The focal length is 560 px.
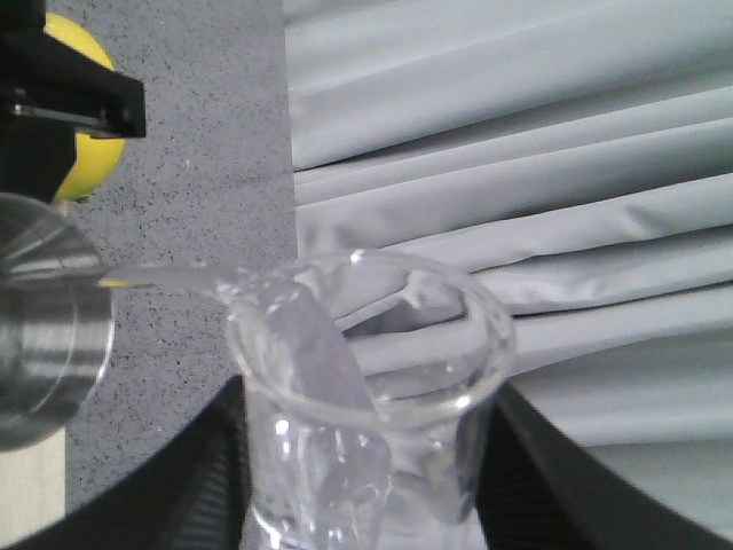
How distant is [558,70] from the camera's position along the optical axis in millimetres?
562

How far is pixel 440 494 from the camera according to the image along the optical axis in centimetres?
11.0

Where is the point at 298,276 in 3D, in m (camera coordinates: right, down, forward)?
(-0.014, 0.003, 0.109)

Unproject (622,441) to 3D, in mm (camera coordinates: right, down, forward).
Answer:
(219, 156, 494)

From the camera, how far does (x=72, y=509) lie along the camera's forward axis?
1.013ft

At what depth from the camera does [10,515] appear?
256mm

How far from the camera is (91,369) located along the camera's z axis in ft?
0.392

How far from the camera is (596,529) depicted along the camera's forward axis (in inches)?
2.52

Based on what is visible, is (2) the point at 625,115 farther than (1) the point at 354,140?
No

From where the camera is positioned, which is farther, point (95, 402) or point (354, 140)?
point (354, 140)

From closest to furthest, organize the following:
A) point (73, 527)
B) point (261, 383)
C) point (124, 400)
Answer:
point (73, 527) < point (261, 383) < point (124, 400)

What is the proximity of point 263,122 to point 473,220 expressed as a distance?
0.243 meters

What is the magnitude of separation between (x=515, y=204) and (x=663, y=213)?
131 millimetres

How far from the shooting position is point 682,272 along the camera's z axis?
19.28 inches

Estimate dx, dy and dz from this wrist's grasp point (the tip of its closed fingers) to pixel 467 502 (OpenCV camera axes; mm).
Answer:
(19, 17, -2)

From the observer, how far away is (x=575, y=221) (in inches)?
20.38

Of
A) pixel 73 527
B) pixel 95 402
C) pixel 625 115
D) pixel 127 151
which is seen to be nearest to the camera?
pixel 73 527

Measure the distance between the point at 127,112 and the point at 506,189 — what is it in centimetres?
44.0

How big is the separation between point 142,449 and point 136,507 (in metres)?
0.329

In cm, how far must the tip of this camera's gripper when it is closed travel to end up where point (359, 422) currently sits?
2.8

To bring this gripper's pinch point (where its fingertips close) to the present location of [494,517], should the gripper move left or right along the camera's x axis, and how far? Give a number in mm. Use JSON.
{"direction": "right", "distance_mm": 21}

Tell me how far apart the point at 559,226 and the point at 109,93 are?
43.5cm

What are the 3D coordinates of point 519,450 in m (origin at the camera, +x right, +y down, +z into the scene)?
(0.023, 0.029, 0.087)

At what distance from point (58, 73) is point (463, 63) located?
0.509 m

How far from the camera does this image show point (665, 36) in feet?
1.746

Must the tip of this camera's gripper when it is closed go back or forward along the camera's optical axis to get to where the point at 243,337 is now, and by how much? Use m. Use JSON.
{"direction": "back", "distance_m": 0.020}

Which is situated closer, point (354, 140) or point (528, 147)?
point (528, 147)
